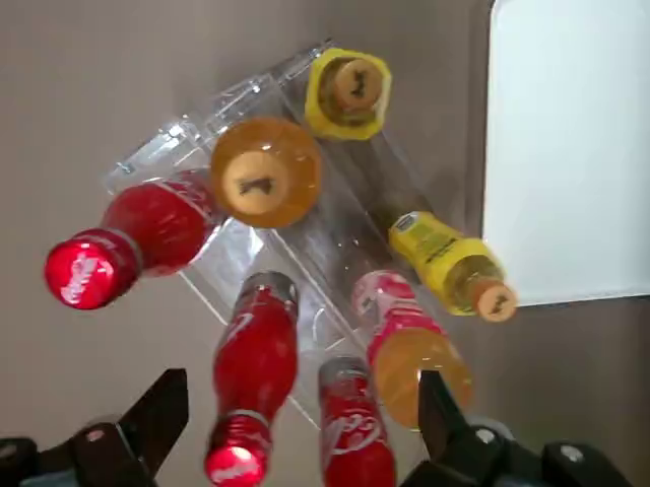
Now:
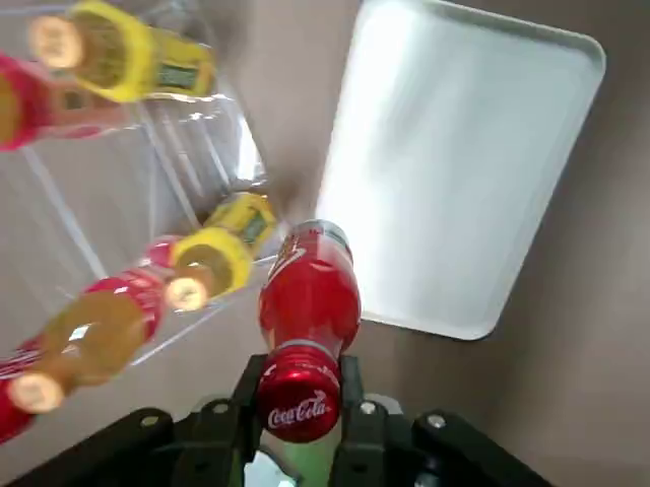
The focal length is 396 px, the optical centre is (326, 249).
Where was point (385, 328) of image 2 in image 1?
[565, 307]
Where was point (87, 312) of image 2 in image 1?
[413, 352]
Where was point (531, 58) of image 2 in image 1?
out of view
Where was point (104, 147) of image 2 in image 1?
hidden
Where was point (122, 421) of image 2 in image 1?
on the gripper
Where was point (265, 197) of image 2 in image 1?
[427, 213]
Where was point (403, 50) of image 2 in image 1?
[531, 35]
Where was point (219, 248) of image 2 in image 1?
[484, 254]
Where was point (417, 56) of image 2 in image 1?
[546, 36]
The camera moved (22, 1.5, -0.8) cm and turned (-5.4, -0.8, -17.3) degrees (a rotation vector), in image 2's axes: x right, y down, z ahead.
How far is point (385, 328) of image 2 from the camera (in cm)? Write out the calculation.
Same point in image 1: (565, 307)
Lens distortion: small
With the camera's turn undone = (565, 307) rotated by (5.4, 0.8, 17.3) degrees = (546, 339)
Parallax in x = 546 − 385 = 161 px
Pixels from centre = 546 − 326 = 220 px
Depth = (focal length × move right − pixels from centre × move ahead) / parallax = (396 × 22 − 220 × (-0.8)) / 161 = (8712 − (-176)) / 161 = 8888 / 161 = 55.2 cm
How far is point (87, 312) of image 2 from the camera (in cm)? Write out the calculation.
Same point in image 1: (413, 352)
Lens distortion: small
With the camera's turn undone = (413, 352) rotated by (5.4, 0.8, 17.3) degrees = (388, 335)
Parallax in x = 388 − 87 = 301 px
Pixels from centre = 388 − 326 = 62 px
Depth = (focal length × move right − pixels from centre × move ahead) / parallax = (396 × 22 − 62 × (-0.8)) / 301 = (8712 − (-49.6)) / 301 = 8761.6 / 301 = 29.1 cm
